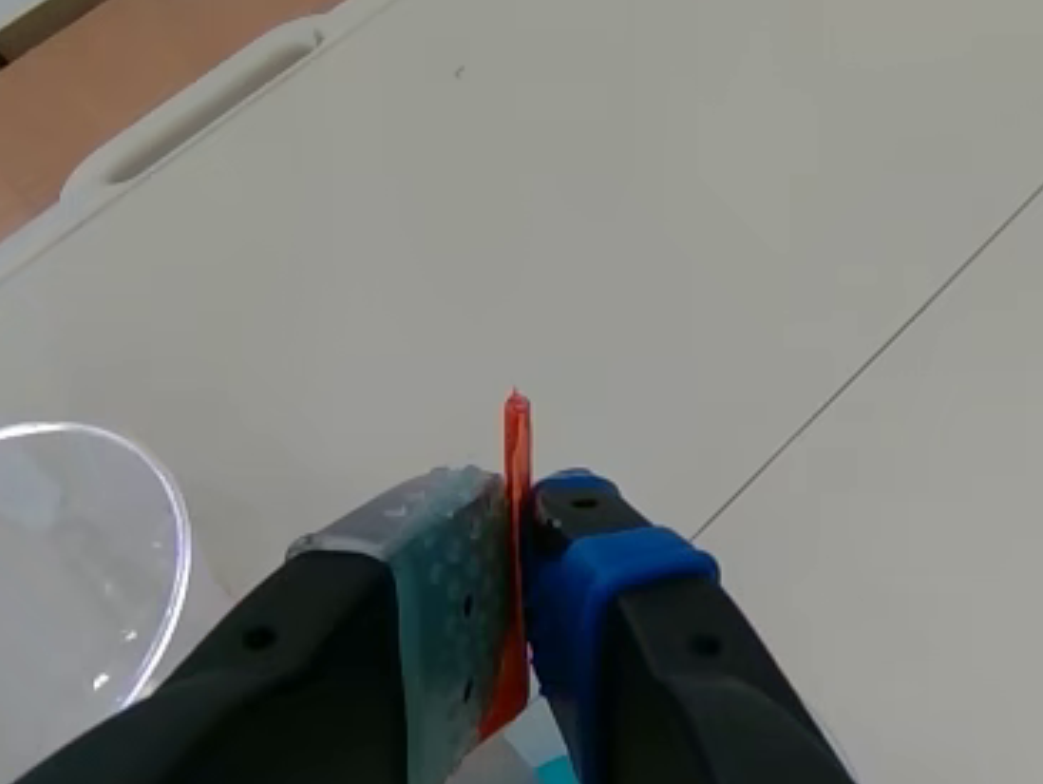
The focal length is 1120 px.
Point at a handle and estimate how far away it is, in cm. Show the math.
Location: (186, 115)
Edges: (64, 198), (321, 22)
Size in the image = √((321 − 64)² + (198 − 22)²) = 311 px
Physical size ≈ 12.5 cm
Depth = focal length × physical size ÷ size in the image = 1120 × 12.5 ÷ 311 = 45.0 cm
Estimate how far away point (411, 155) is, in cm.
40.2
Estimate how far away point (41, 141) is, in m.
0.77
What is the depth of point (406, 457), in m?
0.34
